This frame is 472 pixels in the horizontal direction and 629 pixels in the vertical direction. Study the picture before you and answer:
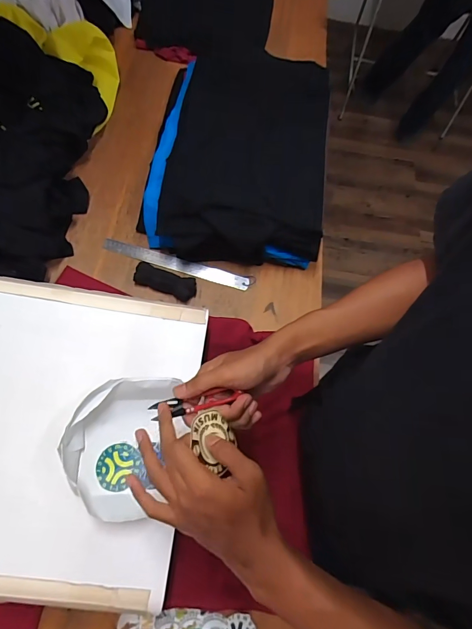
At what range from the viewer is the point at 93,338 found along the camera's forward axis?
549 millimetres

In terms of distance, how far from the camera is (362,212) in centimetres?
183.0

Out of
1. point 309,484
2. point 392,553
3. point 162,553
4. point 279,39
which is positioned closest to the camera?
point 392,553

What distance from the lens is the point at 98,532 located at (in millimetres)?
469

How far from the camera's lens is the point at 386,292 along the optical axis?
0.444m

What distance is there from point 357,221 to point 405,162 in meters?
0.560

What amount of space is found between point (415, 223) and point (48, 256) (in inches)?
68.18

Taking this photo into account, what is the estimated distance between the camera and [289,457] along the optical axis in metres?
0.669

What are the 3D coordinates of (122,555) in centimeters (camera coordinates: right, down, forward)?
(-13.9, 29.2, 46.6)

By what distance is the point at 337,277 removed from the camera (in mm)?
1682

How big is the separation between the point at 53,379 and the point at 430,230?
1897 mm

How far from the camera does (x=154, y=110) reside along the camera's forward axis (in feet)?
3.092

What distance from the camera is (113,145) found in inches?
33.92

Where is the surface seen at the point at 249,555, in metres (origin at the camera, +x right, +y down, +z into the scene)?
(0.014, 0.218, 0.346)

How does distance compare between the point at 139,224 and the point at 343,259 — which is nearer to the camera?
the point at 139,224

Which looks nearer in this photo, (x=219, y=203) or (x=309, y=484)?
(x=309, y=484)

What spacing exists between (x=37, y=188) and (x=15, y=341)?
0.345 meters

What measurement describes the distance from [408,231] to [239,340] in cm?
151.4

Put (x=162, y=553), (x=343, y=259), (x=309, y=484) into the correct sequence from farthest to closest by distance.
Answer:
(x=343, y=259) > (x=309, y=484) > (x=162, y=553)

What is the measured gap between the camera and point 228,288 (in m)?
0.782

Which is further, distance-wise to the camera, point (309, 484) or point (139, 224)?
point (139, 224)

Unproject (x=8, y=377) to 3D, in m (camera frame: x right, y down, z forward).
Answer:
(-0.321, 0.084, 0.523)

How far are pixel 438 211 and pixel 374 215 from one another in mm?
1546
